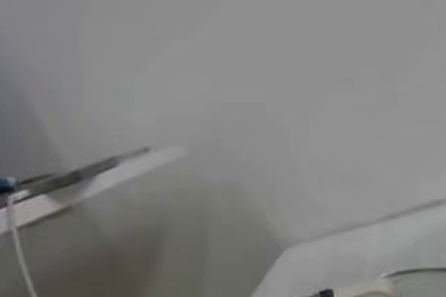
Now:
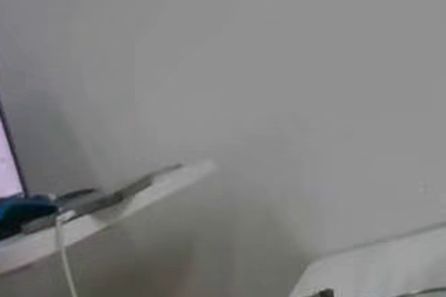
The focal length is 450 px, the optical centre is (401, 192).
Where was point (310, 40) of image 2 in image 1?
[281, 20]
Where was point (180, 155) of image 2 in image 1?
[149, 139]
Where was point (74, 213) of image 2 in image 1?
[27, 192]
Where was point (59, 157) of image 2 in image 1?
[20, 140]
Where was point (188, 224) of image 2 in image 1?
[158, 209]
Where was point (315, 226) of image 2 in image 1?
[289, 211]
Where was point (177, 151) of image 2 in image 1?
[146, 134]
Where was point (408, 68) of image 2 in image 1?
[382, 50]
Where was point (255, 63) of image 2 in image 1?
[225, 43]
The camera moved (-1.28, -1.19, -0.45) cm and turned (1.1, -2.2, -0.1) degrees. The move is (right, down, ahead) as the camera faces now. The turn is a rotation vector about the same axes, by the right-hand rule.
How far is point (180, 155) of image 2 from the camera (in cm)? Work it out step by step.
Same point in image 1: (149, 139)
Lens distortion: small
Without the rotation = (149, 139) rotated by (-1.1, 2.2, 0.1) degrees = (172, 148)
Disparity in x = 172 - 180 = -8 px, too small to triangulate
Depth by eye ≈ 72.6 cm
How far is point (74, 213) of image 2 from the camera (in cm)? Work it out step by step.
Same point in image 1: (27, 192)
Lens distortion: too large to triangulate
Depth by eye ≈ 38.0 cm
